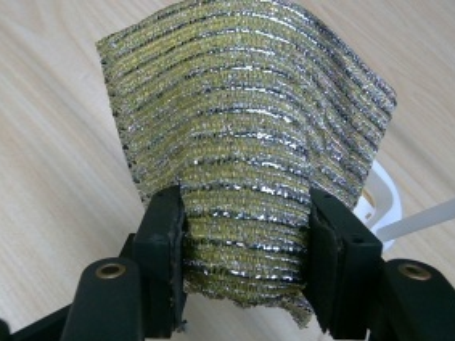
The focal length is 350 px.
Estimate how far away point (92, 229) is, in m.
0.18
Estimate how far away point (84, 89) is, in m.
0.20
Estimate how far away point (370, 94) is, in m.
0.11
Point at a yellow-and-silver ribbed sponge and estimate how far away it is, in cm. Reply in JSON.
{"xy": [251, 105], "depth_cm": 9.0}
